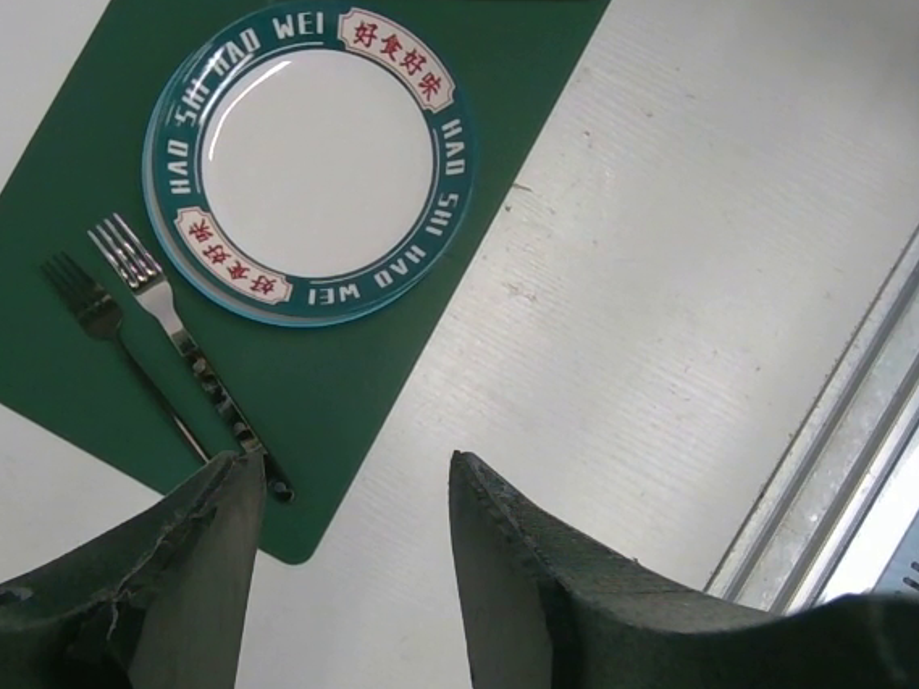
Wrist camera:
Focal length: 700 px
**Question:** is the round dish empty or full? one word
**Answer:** Empty

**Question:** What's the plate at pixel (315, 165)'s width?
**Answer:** Something like 8.2 in.

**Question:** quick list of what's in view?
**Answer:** A plate with a patterned rim, cutlery, a green mat, a white surface, a metal rail and the gripper's fingers.

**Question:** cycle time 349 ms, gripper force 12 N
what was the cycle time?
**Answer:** 349 ms

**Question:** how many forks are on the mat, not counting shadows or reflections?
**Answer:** There are two forks on the mat.

